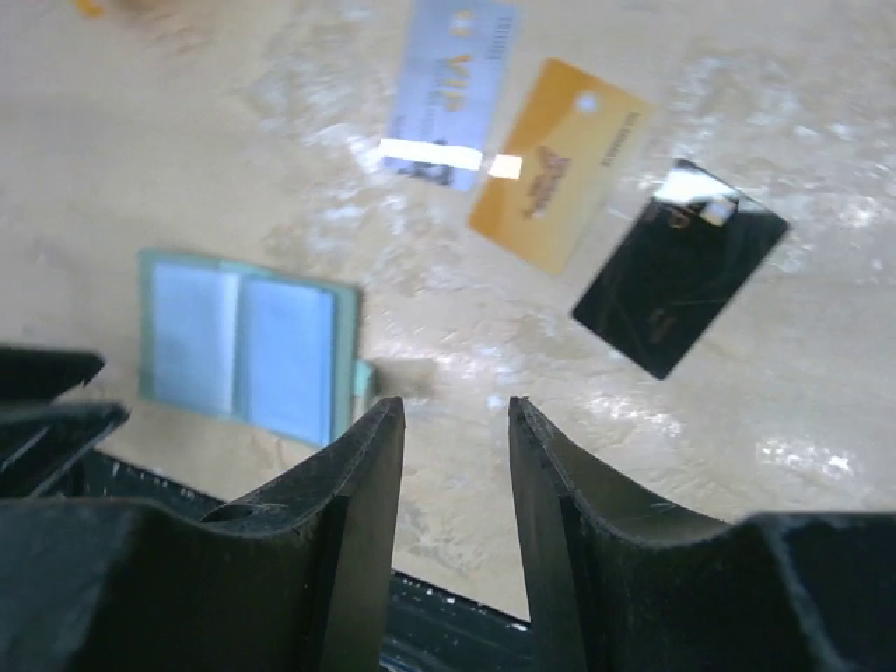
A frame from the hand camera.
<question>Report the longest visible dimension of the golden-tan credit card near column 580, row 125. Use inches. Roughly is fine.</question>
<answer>Approximately 3 inches.</answer>
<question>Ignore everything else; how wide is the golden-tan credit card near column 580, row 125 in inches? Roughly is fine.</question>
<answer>Approximately 2 inches.</answer>
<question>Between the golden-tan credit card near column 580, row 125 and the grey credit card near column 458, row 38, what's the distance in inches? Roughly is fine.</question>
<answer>Approximately 3 inches.</answer>
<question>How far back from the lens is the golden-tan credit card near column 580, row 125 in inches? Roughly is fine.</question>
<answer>Approximately 10 inches.</answer>
